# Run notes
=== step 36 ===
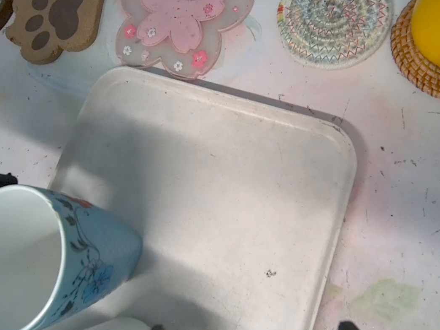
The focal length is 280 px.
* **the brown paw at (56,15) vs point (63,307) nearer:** point (63,307)
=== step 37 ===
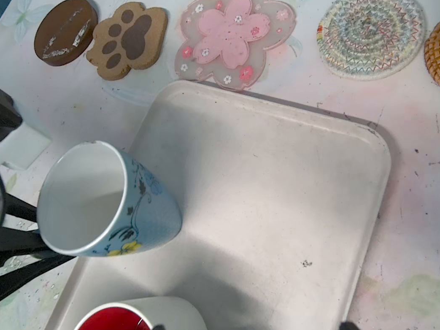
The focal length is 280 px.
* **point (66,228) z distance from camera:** 22.8 centimetres
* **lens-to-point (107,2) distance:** 47.4 centimetres
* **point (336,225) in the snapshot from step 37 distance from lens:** 24.7 centimetres
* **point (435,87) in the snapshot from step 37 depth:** 25.3 centimetres
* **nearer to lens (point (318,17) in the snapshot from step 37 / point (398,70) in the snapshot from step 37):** point (398,70) in the snapshot from step 37
